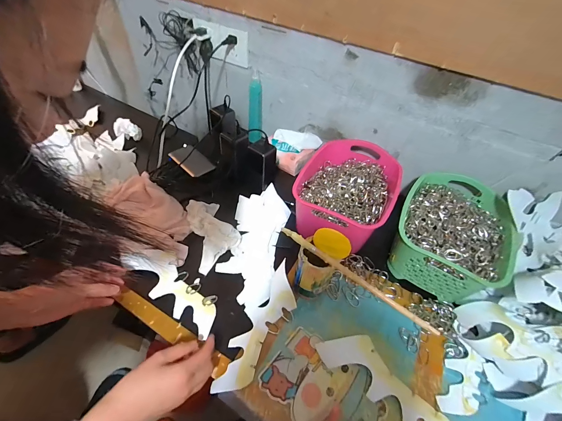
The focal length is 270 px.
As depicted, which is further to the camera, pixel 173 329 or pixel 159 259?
pixel 159 259

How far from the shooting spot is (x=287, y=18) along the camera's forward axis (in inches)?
23.32

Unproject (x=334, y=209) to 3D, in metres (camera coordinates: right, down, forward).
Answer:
(0.112, -0.002, 0.559)

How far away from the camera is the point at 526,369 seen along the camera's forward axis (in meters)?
0.42

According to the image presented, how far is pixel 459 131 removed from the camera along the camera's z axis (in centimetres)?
57.6

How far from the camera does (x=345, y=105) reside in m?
0.65

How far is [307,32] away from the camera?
58.8 centimetres

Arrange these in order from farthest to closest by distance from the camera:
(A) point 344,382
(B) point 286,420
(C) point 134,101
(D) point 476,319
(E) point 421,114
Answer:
(C) point 134,101 > (E) point 421,114 > (D) point 476,319 > (A) point 344,382 > (B) point 286,420

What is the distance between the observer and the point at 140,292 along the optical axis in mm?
484

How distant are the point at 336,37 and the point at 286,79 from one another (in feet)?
0.57

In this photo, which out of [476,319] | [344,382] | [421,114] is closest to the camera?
[344,382]

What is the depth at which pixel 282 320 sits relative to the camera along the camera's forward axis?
0.48 metres

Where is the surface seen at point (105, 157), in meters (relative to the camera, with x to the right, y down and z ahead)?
(-0.412, -0.124, 0.624)

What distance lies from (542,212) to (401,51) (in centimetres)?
45.1

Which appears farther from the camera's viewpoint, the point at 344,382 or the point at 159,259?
the point at 159,259

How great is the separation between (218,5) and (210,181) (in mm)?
434

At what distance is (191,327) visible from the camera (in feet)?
1.50

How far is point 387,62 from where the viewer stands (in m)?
0.56

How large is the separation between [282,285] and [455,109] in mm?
503

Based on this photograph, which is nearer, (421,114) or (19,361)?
(421,114)

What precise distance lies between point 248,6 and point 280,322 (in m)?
0.70

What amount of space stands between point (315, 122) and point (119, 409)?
0.69 m

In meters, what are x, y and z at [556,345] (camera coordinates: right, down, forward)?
(0.425, 0.209, 0.410)
